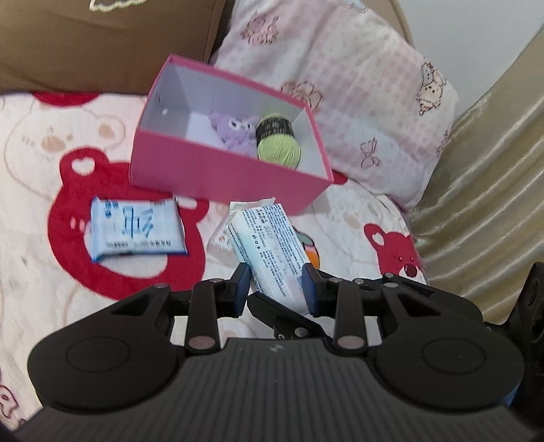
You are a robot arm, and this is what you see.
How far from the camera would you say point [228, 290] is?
The camera is 4.2 inches from point [228, 290].
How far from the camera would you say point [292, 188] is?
The camera is 14.8 inches from point [292, 188].
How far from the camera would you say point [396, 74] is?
The camera is 18.5 inches from point [396, 74].
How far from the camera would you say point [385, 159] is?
The camera is 22.4 inches from point [385, 159].
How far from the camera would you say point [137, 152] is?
The camera is 10.7 inches from point [137, 152].
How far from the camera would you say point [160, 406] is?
The camera is 1.4 inches from point [160, 406].
